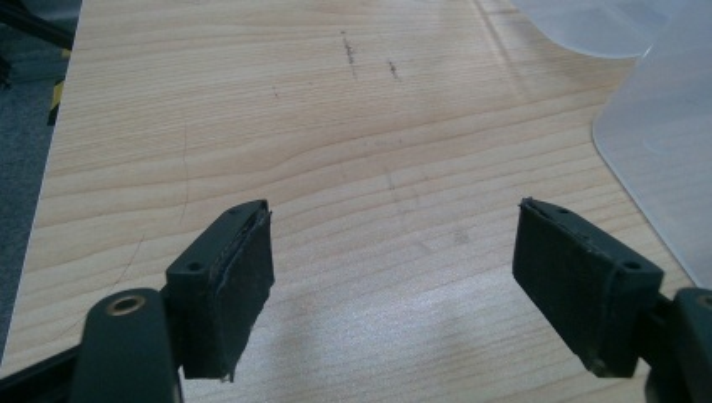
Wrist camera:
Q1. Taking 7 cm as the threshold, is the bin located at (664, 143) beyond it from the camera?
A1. yes

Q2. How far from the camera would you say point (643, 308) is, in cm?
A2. 6.9 cm or so.

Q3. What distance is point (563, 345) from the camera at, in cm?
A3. I'd say 13.5 cm.

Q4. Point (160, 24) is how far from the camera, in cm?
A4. About 22.7 cm from the camera.

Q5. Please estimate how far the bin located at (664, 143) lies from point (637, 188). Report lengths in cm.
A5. It comes to 2.4 cm.

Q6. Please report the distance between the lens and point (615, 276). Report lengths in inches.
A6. Approximately 2.7 in.

